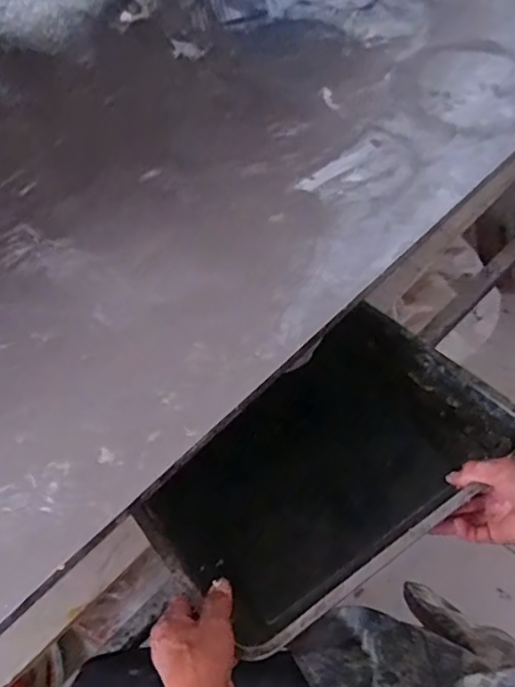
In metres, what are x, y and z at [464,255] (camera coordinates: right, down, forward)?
(0.415, -0.166, 1.241)

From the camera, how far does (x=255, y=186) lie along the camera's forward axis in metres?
0.68

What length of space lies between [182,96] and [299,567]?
529 millimetres

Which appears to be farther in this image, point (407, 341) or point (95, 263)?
point (407, 341)

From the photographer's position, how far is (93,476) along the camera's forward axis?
1.644 ft

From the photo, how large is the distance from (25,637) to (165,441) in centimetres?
43.3

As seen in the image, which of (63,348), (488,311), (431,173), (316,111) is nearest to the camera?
(63,348)

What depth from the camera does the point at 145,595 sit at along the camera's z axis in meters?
1.04

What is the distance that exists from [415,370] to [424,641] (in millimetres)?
332

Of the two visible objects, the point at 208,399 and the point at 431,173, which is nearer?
the point at 208,399

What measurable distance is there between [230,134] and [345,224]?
0.18 m

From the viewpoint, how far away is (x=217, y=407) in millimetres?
535

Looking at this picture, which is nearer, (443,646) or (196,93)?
(443,646)

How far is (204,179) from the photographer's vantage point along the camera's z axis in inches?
26.99

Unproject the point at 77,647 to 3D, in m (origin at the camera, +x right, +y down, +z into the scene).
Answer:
(-0.353, 0.597, 1.158)

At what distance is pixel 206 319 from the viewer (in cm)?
58.9

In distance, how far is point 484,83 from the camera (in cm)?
71.7

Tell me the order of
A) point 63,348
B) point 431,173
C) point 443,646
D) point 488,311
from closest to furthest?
point 443,646 < point 63,348 < point 431,173 < point 488,311

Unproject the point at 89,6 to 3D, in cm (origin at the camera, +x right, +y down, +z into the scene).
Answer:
(-19.2, -38.6, 85.7)

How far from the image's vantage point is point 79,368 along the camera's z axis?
572 mm

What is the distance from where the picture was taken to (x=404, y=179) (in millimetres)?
662

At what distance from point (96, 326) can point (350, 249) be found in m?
0.25
